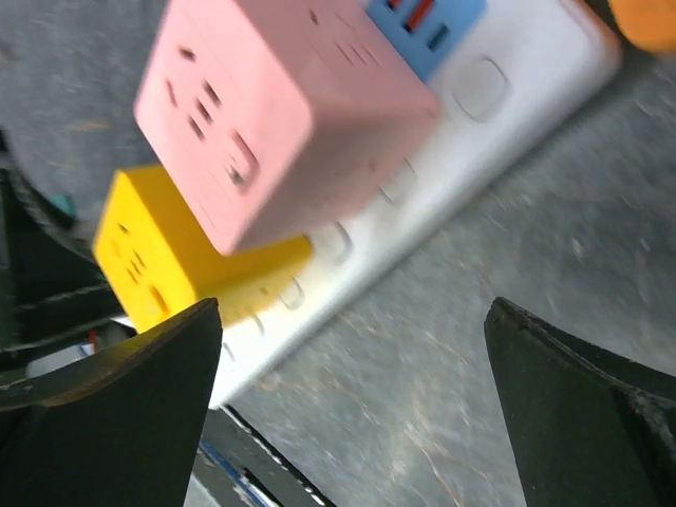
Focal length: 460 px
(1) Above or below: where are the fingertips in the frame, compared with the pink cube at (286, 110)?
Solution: Below
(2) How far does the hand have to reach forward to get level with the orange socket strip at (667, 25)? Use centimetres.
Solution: 2.5 cm
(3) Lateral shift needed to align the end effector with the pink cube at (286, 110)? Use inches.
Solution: Left by 0.6 in
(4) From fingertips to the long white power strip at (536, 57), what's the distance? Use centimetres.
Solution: 9.0 cm
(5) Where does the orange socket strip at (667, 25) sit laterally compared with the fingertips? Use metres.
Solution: Right by 0.073 m
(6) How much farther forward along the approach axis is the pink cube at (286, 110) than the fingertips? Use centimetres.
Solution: 1.2 cm
